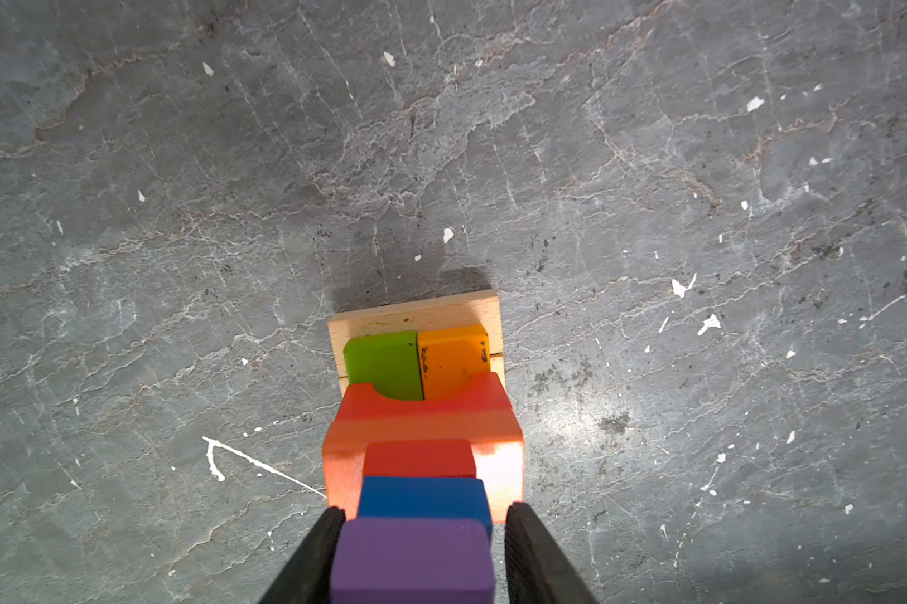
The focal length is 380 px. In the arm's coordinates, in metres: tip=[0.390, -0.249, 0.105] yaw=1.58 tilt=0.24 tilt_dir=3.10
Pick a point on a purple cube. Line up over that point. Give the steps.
Purple cube: at (411, 579)
Spot straight below the gripper: (423, 533)
Offset right in the picture ~ -0.003 m
Offset up in the picture ~ 0.015 m (as if seen from straight overhead; perspective puts the point's pixel below the landing spot)
Picture right, in the arm's axes = (cos(yaw), sin(yaw)) = (cos(1.58), sin(1.58)) = (-0.009, 1.000)
Picture up, in the arm's axes = (-sin(yaw), cos(yaw)) = (-1.000, -0.009)
Move = offset right * picture right + offset up * picture up = -0.003 * (-0.009, 1.000) + 0.015 * (-1.000, -0.009) = (-0.015, -0.003) m
Target = tip + move = (0.390, -0.249) + (-0.015, -0.003) = (0.375, -0.252) m
Length of the move = sqrt((-0.015)**2 + (-0.003)**2) = 0.015 m
Lined up before moving (within 0.02 m)? 0.015 < 0.02, so yes
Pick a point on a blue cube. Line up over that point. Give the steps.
Blue cube: at (422, 497)
Spot straight below the gripper: (423, 533)
Offset right in the picture ~ 0.000 m
Offset up in the picture ~ 0.015 m
Picture right, in the arm's axes = (cos(yaw), sin(yaw)) = (cos(1.58), sin(1.58)) = (-0.009, 1.000)
Picture up, in the arm's axes = (-sin(yaw), cos(yaw)) = (-1.000, -0.009)
Move = offset right * picture right + offset up * picture up = 0.000 * (-0.009, 1.000) + 0.015 * (-1.000, -0.009) = (-0.015, 0.000) m
Target = tip + move = (0.390, -0.249) + (-0.015, 0.000) = (0.375, -0.249) m
Length of the move = sqrt((-0.015)**2 + 0.000**2) = 0.015 m
Lined up before moving (within 0.02 m)? 0.015 < 0.02, so yes
